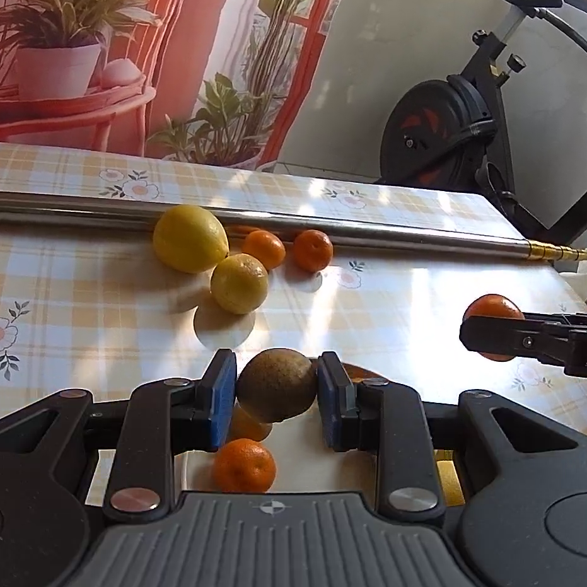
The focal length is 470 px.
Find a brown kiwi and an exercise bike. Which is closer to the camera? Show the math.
Brown kiwi: pixel (277, 384), depth ~ 13.9 cm
Exercise bike: pixel (472, 126), depth ~ 122.1 cm
Depths: 13.9 < 122.1
Answer: brown kiwi
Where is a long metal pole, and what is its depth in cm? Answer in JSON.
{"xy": [31, 205], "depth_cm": 36.4}
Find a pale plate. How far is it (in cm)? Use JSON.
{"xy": [314, 473], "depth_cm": 27.9}
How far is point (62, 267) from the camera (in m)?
0.356
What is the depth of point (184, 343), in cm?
33.8
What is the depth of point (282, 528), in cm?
5.6
